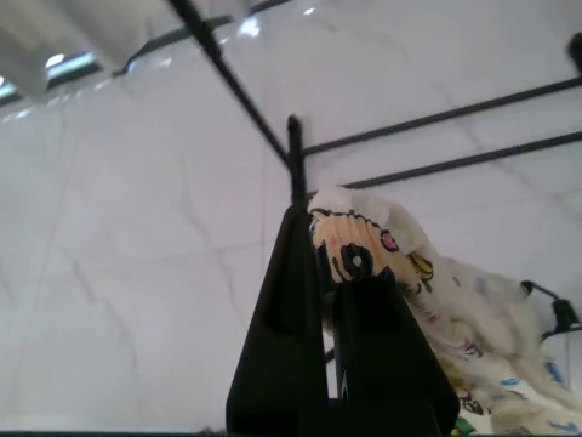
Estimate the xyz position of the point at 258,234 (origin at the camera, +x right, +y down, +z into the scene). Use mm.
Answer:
(-85, 45, 1046)

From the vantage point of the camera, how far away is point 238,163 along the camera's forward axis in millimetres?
1177

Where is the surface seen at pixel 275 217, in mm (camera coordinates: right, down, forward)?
(-40, 0, 1050)

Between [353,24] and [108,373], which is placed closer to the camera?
[108,373]

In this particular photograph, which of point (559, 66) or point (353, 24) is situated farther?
point (353, 24)

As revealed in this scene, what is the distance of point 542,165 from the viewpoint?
2.848 ft

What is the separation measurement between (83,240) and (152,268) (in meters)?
0.321

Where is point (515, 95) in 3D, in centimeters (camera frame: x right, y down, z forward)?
(54.3, -29.7, 95.0)

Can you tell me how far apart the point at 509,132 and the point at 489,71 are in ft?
0.653

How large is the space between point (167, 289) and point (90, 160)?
2.168 feet

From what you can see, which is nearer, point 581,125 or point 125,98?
point 581,125

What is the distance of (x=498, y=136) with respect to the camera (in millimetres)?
931

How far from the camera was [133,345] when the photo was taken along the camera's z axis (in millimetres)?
1031

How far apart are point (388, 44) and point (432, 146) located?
0.390 metres

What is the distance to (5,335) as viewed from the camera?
1.196 m

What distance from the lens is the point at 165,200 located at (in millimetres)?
1212

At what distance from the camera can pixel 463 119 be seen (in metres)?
0.976

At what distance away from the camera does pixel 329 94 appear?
116.7cm

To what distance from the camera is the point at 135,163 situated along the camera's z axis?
1327 mm

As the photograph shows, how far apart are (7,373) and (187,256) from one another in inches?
25.71

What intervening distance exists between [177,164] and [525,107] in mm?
980

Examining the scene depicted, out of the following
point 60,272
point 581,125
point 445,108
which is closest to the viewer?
point 581,125

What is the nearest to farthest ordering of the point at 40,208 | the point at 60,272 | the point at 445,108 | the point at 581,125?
1. the point at 581,125
2. the point at 445,108
3. the point at 60,272
4. the point at 40,208
